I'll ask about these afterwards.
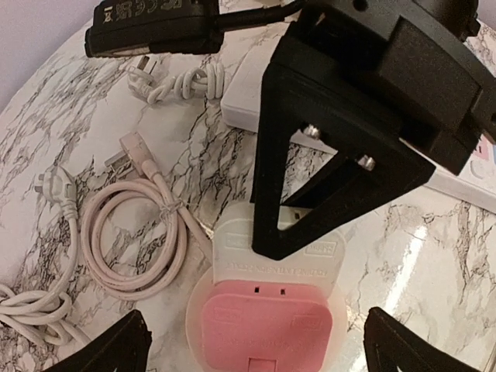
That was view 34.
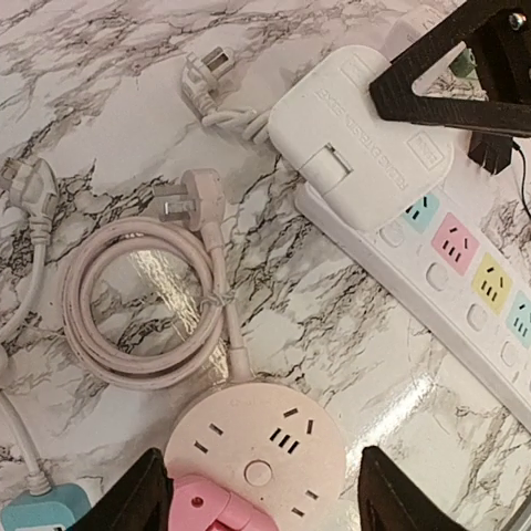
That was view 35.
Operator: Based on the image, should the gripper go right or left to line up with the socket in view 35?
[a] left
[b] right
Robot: b
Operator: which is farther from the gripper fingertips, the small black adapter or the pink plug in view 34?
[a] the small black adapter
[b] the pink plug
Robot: a
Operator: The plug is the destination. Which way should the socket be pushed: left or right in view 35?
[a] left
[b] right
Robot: a
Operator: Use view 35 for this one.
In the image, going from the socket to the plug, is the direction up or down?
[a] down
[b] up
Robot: b
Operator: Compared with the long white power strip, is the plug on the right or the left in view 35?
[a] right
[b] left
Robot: b
